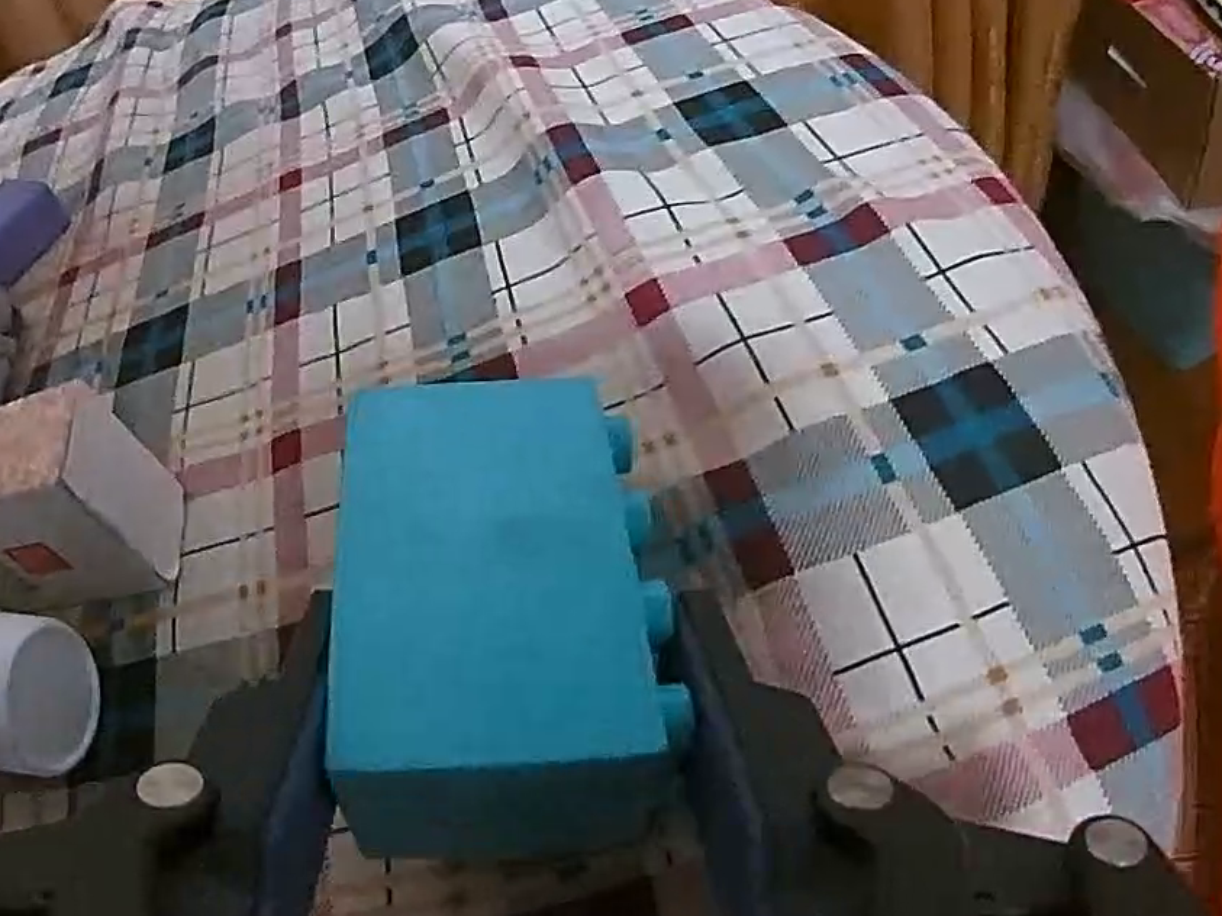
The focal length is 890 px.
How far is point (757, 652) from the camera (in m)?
0.120
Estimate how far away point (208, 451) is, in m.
0.192
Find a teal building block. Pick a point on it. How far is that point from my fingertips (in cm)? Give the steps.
Where the fingertips would meet: at (514, 630), depth: about 12.9 cm
Teal building block: at (499, 712), depth: about 9.4 cm
Forward = object depth - fingertip depth = 9.4 - 12.9 = -3.5 cm
Right of the fingertips: about -0.2 cm
Down from the fingertips: about 0.0 cm
Distance = sqrt(forward^2 + right^2 + down^2) = sqrt((-3.5)^2 + (-0.2)^2 + 0.0^2) = 3.5 cm
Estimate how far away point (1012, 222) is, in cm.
16.0
